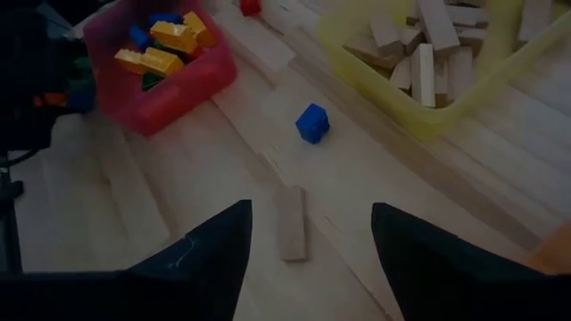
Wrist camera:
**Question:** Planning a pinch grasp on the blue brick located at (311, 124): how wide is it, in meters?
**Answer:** 0.037 m

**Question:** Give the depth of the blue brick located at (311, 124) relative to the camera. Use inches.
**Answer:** 12.5 in

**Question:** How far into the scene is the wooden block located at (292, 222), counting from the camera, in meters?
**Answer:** 0.294 m

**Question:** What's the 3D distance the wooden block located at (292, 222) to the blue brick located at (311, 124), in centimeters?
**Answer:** 10.7 cm

